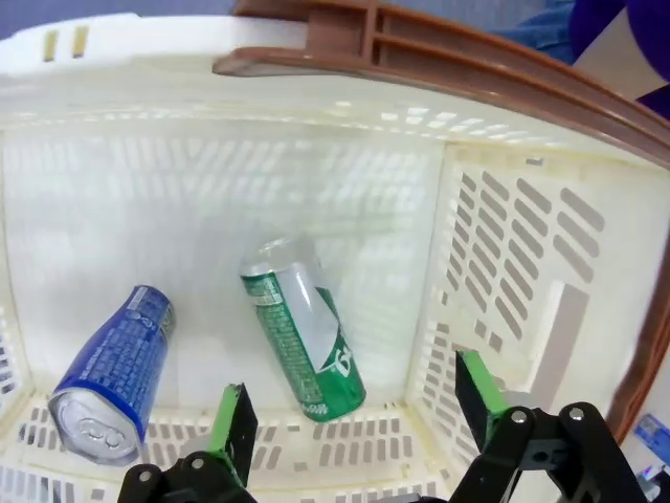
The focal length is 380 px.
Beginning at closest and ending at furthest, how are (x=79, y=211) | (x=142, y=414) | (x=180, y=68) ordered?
(x=180, y=68) → (x=142, y=414) → (x=79, y=211)

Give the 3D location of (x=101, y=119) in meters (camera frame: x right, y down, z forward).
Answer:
(-0.163, -0.095, 0.216)

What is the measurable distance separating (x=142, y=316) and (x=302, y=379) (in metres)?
0.117

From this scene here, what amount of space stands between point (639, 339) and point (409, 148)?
20.1 cm

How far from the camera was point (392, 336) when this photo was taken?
30.9 centimetres

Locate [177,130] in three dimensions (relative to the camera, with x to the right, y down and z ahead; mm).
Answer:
(-107, -86, 231)

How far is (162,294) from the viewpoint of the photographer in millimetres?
260

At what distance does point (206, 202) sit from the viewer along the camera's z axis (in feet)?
0.822

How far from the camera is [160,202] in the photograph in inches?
9.61

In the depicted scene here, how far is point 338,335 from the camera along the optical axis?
0.260 metres

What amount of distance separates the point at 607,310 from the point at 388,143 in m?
0.185

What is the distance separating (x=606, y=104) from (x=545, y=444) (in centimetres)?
9.0

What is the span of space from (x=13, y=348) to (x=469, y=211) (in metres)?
0.388

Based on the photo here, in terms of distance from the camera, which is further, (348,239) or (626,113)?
(348,239)

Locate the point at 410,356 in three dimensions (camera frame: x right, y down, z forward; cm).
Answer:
(6.5, 8.6, 31.7)

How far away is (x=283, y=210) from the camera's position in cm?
26.3

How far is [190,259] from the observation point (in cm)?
26.0

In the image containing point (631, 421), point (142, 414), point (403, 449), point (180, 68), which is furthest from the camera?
point (403, 449)

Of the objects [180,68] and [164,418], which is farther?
[164,418]

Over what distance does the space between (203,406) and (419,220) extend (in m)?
0.234

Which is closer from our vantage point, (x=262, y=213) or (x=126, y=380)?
(x=126, y=380)

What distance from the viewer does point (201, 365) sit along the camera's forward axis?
0.930 ft

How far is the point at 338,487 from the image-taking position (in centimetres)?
23.5
